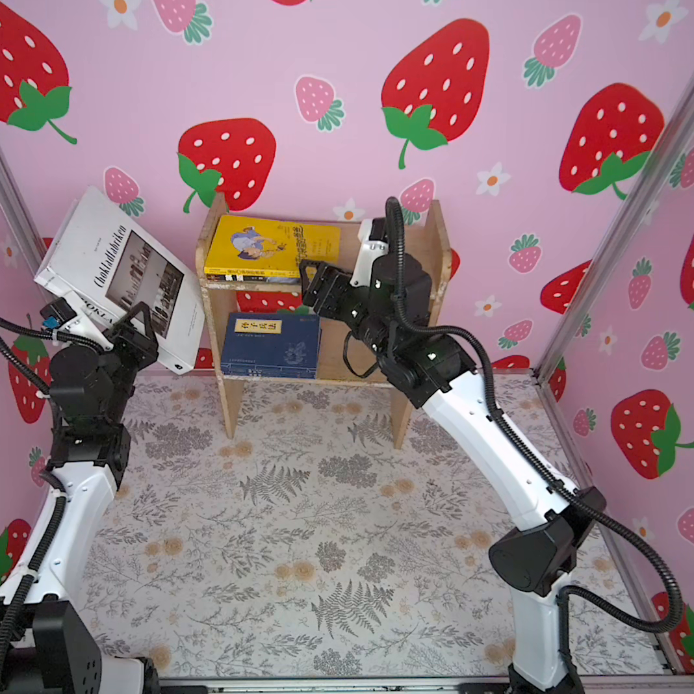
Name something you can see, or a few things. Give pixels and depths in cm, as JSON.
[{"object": "blue book", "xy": [255, 346], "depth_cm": 93.1}]
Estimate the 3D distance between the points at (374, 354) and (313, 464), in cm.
50.2
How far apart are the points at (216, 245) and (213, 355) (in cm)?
20.4
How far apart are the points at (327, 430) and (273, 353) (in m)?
0.286
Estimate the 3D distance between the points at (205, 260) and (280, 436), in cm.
47.3
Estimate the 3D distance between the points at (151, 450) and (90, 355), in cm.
55.4
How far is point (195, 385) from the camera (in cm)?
123.2
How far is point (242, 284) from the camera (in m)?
0.775
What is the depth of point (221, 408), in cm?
101.9
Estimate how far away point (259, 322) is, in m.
0.954
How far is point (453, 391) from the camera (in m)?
0.535
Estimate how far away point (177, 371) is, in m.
0.777
